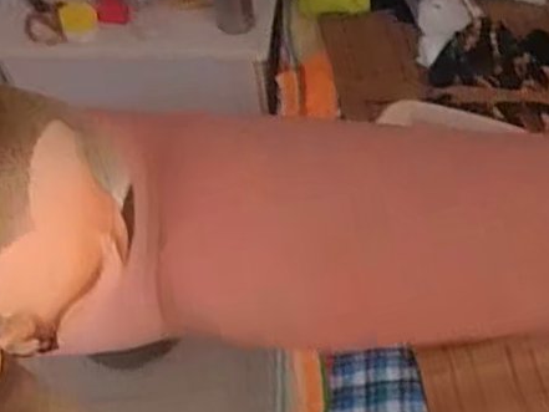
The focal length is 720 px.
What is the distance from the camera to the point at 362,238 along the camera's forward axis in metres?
0.230

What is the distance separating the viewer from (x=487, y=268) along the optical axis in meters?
0.217

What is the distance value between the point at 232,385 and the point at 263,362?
50mm

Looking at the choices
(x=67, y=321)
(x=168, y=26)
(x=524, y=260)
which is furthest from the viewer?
(x=168, y=26)

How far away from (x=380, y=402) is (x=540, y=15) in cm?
95.7

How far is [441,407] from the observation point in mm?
917

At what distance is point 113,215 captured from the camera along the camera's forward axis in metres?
0.247

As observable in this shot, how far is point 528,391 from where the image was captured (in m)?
0.923

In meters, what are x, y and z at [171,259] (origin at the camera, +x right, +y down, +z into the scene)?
(-0.036, 0.019, 0.266)

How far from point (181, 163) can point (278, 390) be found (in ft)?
2.517

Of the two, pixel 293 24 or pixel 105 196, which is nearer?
pixel 105 196

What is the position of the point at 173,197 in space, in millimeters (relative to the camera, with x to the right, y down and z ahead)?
(-34, -3, 260)

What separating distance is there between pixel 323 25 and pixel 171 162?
1.326 meters

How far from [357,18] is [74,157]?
135.7 centimetres

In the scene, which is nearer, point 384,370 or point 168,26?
point 384,370

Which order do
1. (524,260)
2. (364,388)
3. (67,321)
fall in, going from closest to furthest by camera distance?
(524,260), (67,321), (364,388)

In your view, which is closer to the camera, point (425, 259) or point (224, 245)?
point (425, 259)

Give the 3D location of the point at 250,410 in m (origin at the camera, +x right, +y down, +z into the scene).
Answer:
(-0.027, 0.267, 0.982)

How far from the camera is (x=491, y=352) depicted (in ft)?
3.120

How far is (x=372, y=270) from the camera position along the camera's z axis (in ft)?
0.775

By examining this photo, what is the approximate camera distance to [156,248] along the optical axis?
26.6cm

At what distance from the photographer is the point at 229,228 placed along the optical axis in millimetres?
253

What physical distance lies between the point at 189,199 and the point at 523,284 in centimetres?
11.6
